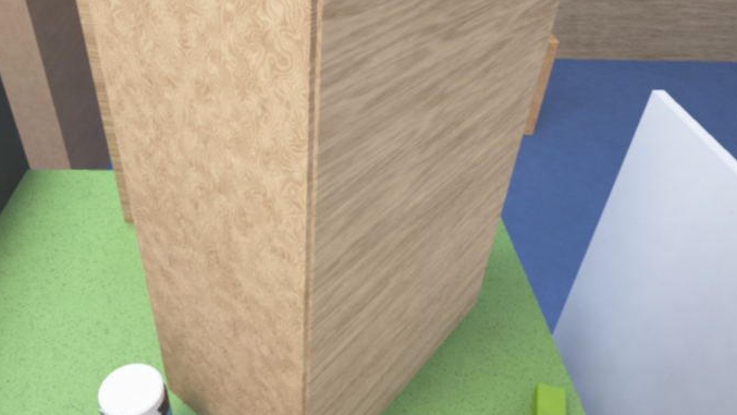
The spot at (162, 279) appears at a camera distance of 23.1 in.
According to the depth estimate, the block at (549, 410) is 28.6 in from the camera.
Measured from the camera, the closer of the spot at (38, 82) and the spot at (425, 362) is the spot at (425, 362).
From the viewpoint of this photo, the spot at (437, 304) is 28.7 in away.
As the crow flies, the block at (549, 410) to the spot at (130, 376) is 18.8 in.
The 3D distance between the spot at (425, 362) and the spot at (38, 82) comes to 66.3 in.
